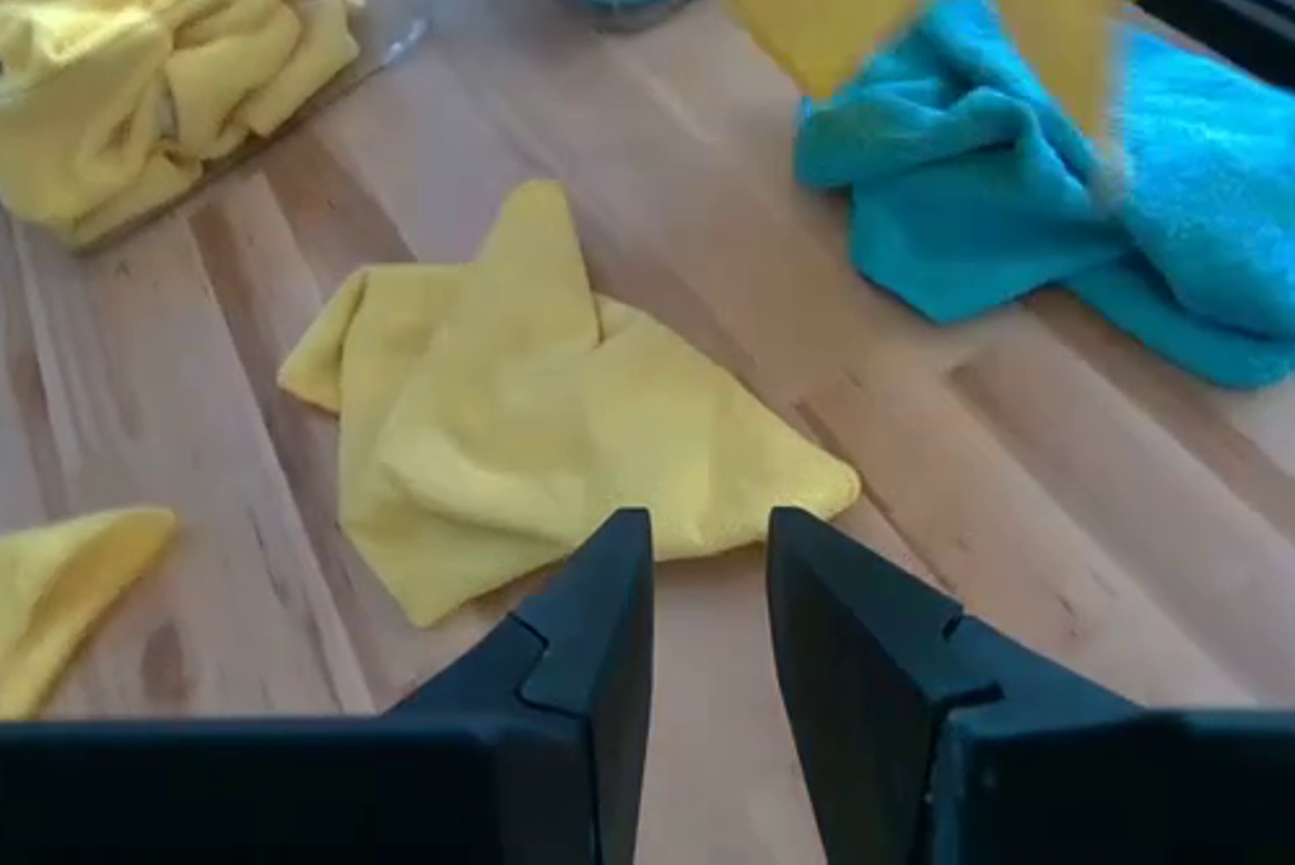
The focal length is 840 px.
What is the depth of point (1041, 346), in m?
0.295
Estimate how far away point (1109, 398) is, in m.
0.281
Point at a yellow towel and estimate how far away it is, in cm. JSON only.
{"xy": [535, 411], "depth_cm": 28.4}
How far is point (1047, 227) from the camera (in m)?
0.296
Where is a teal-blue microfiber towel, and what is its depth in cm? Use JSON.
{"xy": [1210, 263], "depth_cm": 26.6}
